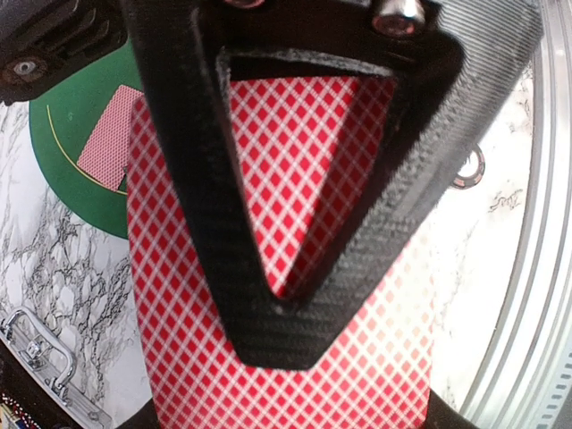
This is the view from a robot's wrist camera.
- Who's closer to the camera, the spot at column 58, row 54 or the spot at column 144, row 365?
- the spot at column 58, row 54
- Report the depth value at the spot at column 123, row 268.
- approx. 22.3 centimeters
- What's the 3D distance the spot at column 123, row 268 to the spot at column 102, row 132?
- approx. 12.7 centimeters
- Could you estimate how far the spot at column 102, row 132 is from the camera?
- approx. 23.4 centimeters
